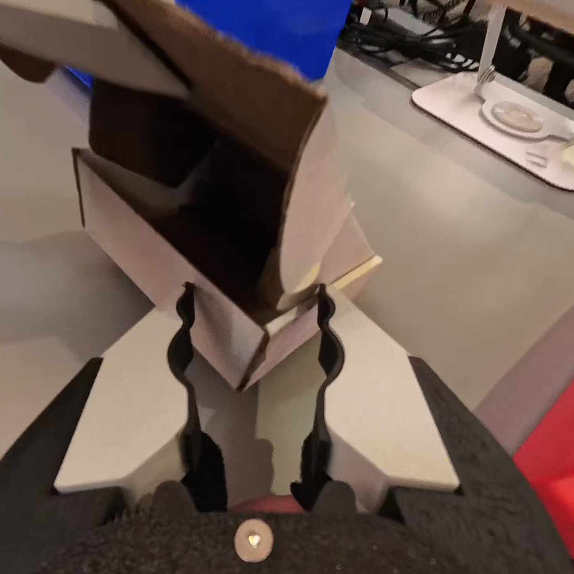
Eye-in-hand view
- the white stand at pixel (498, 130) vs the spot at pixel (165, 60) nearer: The spot at pixel (165, 60).
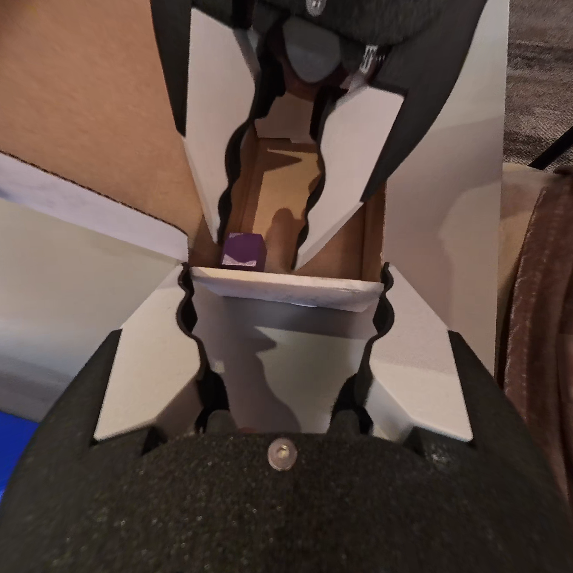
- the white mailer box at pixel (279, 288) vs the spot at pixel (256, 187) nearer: The white mailer box at pixel (279, 288).
